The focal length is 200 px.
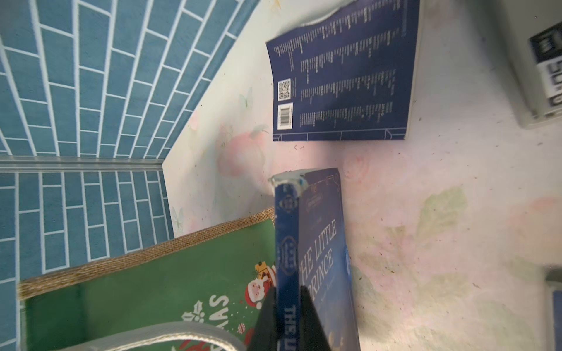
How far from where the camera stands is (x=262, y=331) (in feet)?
0.221

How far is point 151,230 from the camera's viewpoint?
2.214 feet

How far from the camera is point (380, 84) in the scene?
0.652ft

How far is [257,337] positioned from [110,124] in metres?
0.664

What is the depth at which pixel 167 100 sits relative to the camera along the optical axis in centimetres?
50.7

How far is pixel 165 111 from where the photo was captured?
0.539 meters

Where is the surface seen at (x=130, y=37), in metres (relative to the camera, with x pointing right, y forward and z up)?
(-0.270, 0.352, 0.237)

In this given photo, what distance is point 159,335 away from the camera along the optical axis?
6.14 inches

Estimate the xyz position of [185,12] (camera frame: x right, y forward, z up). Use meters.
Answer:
(-0.167, 0.339, 0.269)

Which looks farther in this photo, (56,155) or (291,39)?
(56,155)

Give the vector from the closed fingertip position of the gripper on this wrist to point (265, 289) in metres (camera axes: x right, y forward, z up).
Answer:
(-0.021, 0.149, -0.076)

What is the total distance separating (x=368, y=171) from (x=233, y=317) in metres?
0.208

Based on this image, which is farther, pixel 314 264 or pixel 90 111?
pixel 90 111

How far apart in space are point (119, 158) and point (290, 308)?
32.10 inches

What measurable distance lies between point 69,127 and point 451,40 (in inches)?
29.15

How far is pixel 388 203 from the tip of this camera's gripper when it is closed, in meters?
0.156

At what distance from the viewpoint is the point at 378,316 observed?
21.6 centimetres

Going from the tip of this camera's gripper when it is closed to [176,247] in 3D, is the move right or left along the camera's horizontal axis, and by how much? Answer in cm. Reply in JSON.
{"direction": "left", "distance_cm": 11.5}

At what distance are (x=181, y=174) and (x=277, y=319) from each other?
620 millimetres

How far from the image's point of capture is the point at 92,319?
0.158m

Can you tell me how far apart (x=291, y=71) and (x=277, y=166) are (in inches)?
5.05

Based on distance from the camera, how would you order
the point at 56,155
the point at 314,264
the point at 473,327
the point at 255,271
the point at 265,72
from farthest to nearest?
1. the point at 56,155
2. the point at 265,72
3. the point at 255,271
4. the point at 473,327
5. the point at 314,264

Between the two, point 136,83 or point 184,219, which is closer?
point 136,83

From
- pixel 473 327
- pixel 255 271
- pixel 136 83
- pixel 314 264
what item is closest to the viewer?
pixel 314 264

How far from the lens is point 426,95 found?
178 mm

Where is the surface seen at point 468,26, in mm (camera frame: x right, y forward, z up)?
(148, 157, 114)

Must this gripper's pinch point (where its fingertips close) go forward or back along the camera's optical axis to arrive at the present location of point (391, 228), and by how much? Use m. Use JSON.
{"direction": "forward", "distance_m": 0.107}
